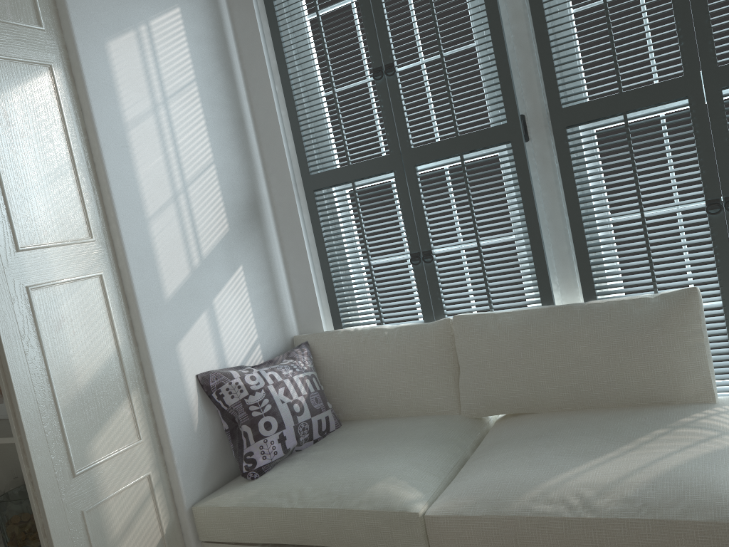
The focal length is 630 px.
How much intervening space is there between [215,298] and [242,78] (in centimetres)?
92

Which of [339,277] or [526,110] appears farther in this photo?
[339,277]

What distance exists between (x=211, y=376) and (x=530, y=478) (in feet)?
3.48

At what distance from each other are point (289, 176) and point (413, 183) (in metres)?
0.55

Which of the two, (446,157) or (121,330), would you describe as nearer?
(121,330)

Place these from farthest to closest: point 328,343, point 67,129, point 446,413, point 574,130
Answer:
1. point 328,343
2. point 446,413
3. point 574,130
4. point 67,129

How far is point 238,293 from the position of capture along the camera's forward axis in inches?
90.4

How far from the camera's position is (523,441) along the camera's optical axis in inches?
72.1

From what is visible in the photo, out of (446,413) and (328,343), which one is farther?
(328,343)

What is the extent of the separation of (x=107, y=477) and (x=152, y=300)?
0.52 metres

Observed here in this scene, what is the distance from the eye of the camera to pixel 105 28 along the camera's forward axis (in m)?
1.94

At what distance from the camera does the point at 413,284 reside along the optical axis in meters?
2.32

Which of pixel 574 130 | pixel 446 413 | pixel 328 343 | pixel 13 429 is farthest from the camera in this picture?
pixel 328 343

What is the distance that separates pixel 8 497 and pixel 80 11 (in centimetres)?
151

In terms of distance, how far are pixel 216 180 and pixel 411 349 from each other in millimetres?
928

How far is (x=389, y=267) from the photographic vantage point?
2.35 metres

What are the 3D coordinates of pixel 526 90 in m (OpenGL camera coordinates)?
(0.53, 0.60, -2.08)

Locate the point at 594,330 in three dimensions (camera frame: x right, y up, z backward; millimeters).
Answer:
(706, -174, -1942)

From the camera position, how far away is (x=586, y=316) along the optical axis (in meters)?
1.98

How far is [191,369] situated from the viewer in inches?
80.3

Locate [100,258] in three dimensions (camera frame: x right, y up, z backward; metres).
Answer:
(-0.77, 0.04, -1.84)

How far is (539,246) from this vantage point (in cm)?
209

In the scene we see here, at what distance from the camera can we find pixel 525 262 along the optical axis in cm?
212
